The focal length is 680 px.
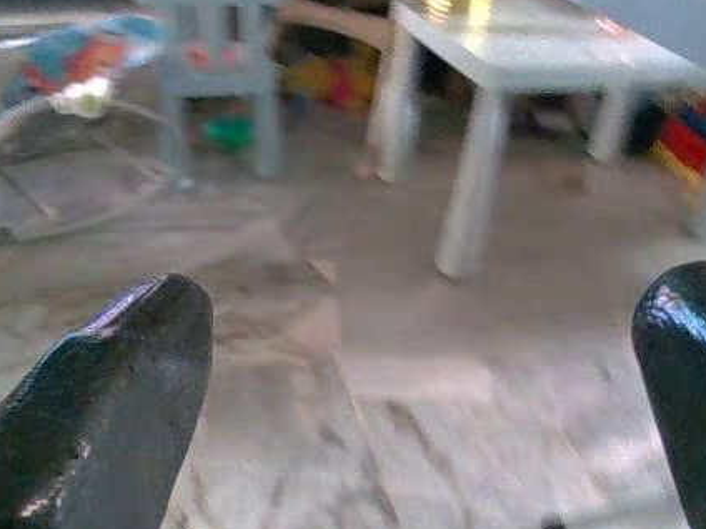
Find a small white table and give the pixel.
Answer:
(535, 54)

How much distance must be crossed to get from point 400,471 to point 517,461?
188 mm

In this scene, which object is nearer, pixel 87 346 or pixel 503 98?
pixel 87 346

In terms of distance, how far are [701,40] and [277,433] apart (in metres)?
0.831

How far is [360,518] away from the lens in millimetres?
964

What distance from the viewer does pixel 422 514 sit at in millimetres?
971

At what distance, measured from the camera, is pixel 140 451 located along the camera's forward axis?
76 millimetres

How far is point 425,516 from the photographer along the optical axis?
0.969m

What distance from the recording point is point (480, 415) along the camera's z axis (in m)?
1.136

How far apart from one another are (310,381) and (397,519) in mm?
302

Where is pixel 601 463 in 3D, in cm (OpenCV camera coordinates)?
(39.7, 31.8, 106.4)

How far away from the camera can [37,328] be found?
1258 millimetres

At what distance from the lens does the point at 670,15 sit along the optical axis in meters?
0.490

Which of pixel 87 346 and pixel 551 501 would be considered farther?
pixel 551 501

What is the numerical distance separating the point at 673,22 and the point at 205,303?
49.5 cm

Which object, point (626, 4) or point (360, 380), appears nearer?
point (626, 4)

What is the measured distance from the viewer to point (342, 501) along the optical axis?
98.3 centimetres

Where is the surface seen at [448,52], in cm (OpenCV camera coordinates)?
(18.5, -41.0, 131.7)
